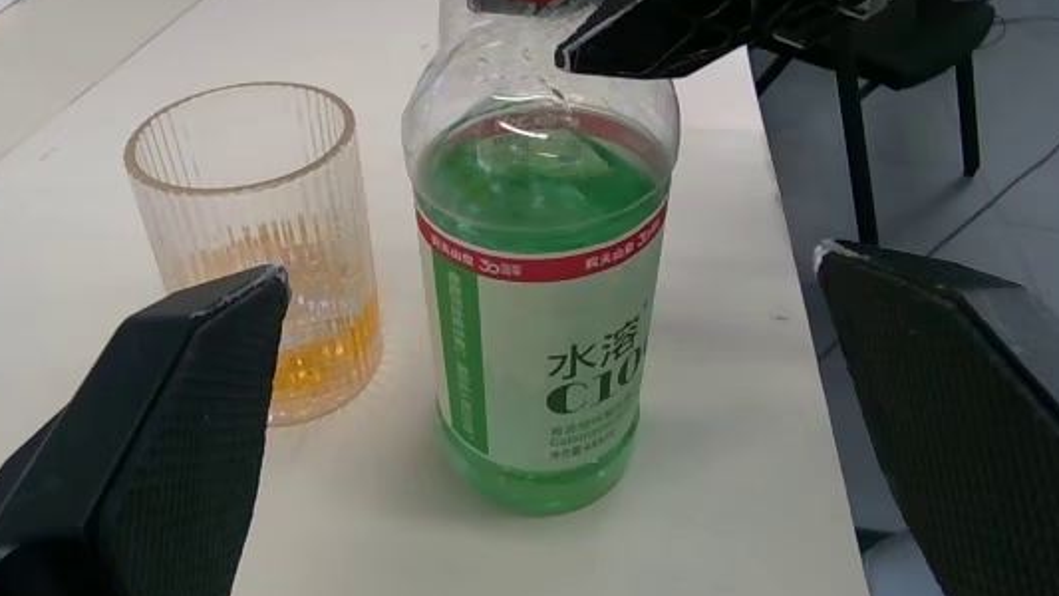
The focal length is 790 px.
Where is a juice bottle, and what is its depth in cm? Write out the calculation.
Location: (517, 163)
Edges: (404, 123), (678, 123)
Apparent size = 678 - 404 = 274 px
Physical size: about 6.2 cm
Depth = focal length * physical size / apparent size = 790 * 6.2 / 274 = 17.9 cm
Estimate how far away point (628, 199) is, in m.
0.176
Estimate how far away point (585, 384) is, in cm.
20.4
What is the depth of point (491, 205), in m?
0.175
